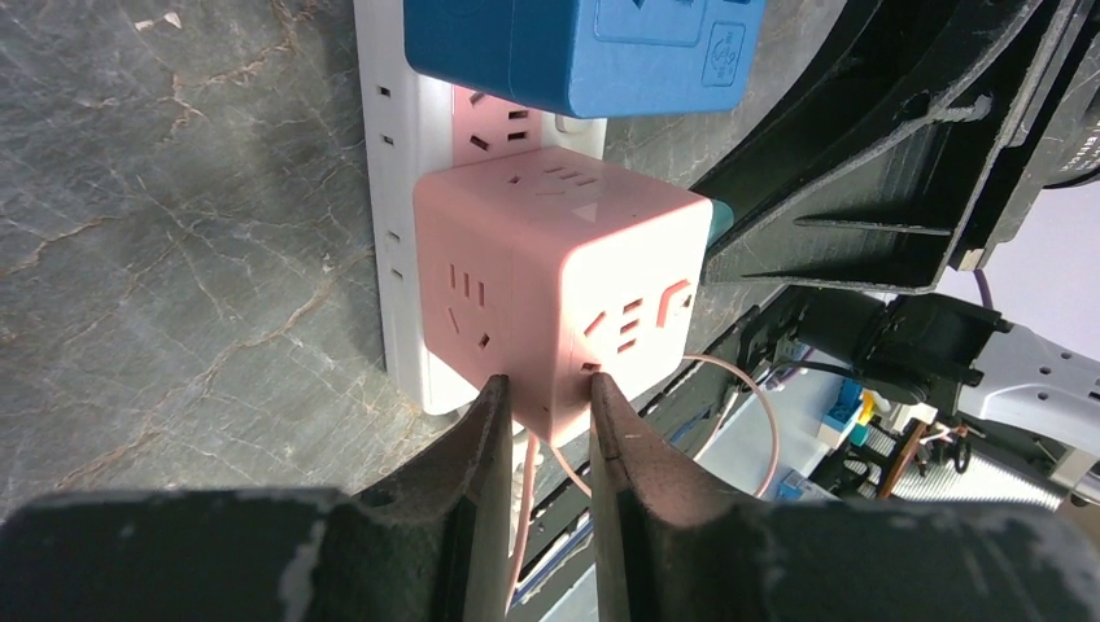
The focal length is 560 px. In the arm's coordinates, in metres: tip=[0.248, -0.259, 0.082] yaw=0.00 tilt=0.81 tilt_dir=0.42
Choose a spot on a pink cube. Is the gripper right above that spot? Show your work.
Pink cube: pixel (563, 240)
Spot straight below the gripper: (396, 277)
Error right in the picture ≈ -0.001 m
Error up in the picture ≈ 0.044 m
Picture right, in the arm's axes = (cos(yaw), sin(yaw)) = (cos(0.00), sin(0.00)) = (1.000, 0.000)
Picture up, in the arm's axes = (-sin(yaw), cos(yaw)) = (0.000, 1.000)
Move = error right × picture right + error up × picture up = -0.001 × (1.000, 0.000) + 0.044 × (0.000, 1.000) = (-0.001, 0.044) m
New position = tip + move = (0.248, -0.259) + (-0.001, 0.044) = (0.247, -0.215) m
Length of the move = √((-0.001)² + 0.044²) = 0.044 m
Lined up (within 0.02 m)? 0.044 ≥ 0.02, so no
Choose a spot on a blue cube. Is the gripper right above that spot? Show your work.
Blue cube: pixel (585, 58)
Spot straight below the gripper: (396, 277)
Error right in the picture ≈ 0.000 m
Error up in the picture ≈ 0.081 m
Picture right, in the arm's axes = (cos(yaw), sin(yaw)) = (cos(0.00), sin(0.00)) = (1.000, 0.000)
Picture up, in the arm's axes = (-sin(yaw), cos(yaw)) = (0.000, 1.000)
Move = error right × picture right + error up × picture up = 0.000 × (1.000, 0.000) + 0.081 × (0.000, 1.000) = (0.000, 0.081) m
New position = tip + move = (0.248, -0.259) + (0.000, 0.081) = (0.248, -0.178) m
Length of the move = √(0.000² + 0.081²) = 0.081 m
Lined up (within 0.02 m)? 0.081 ≥ 0.02, so no
